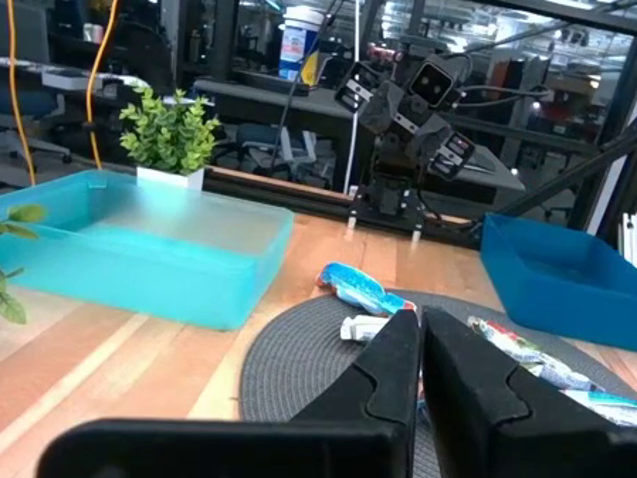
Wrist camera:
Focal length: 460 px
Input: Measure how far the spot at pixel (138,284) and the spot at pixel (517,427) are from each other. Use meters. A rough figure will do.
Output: Close to 0.41 meters.
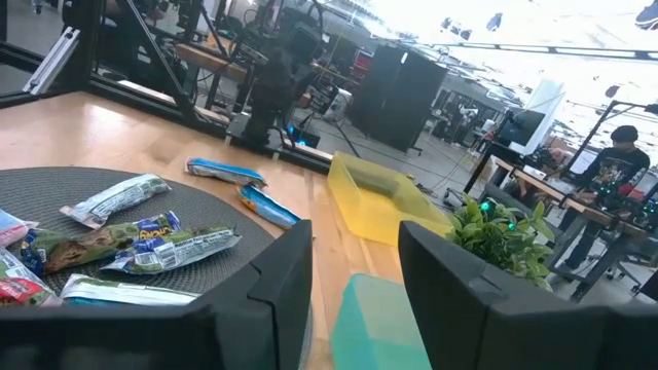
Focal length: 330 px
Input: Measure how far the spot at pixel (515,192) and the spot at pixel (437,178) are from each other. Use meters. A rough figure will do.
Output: Close to 1.46 meters.
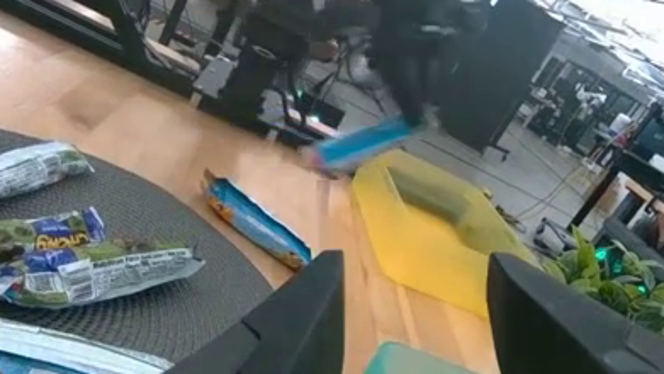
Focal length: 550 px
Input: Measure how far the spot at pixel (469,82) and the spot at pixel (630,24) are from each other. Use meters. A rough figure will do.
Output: Close to 1.45 meters.
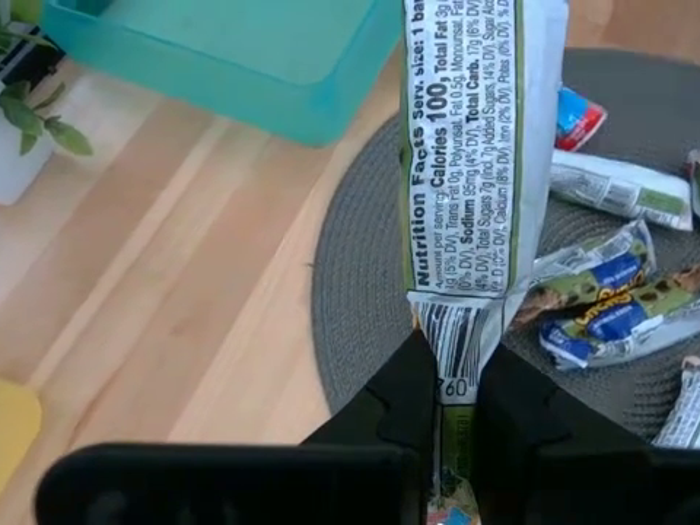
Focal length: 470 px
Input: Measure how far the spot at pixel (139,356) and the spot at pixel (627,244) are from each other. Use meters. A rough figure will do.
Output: Close to 0.29 meters.
